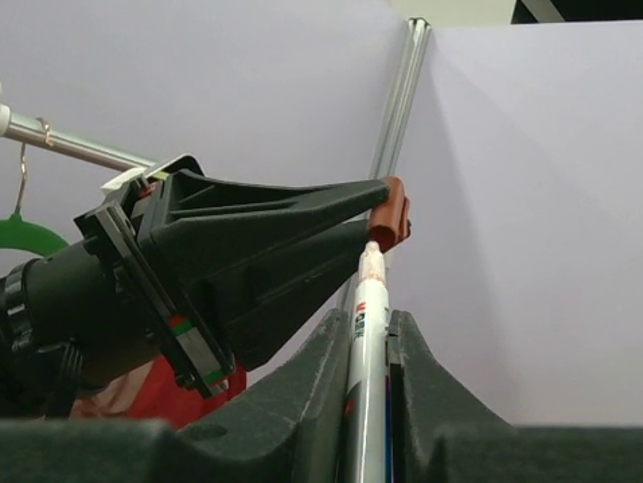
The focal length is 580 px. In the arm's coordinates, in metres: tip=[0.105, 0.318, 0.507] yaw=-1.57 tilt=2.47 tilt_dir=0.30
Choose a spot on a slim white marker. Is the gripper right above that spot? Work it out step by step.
Slim white marker: pixel (367, 388)
Spot straight below the gripper: (372, 324)
Offset right in the image ≈ 0.003 m
Offset up in the image ≈ -0.036 m
Image right, in the arm's axes = (cos(yaw), sin(yaw)) = (cos(-1.57), sin(-1.57)) = (0.001, -1.000)
Image up, in the arm's axes = (-sin(yaw), cos(yaw)) = (1.000, 0.001)
Move = offset right × image right + offset up × image up = 0.003 × (0.001, -1.000) + (-0.036) × (1.000, 0.001) = (-0.036, -0.003) m
New position = tip + move = (0.105, 0.318) + (-0.036, -0.003) = (0.069, 0.315) m
Distance to move = √((-0.036)² + (-0.003)²) = 0.036 m
Lined up (within 0.02 m)? 0.036 ≥ 0.02, so no
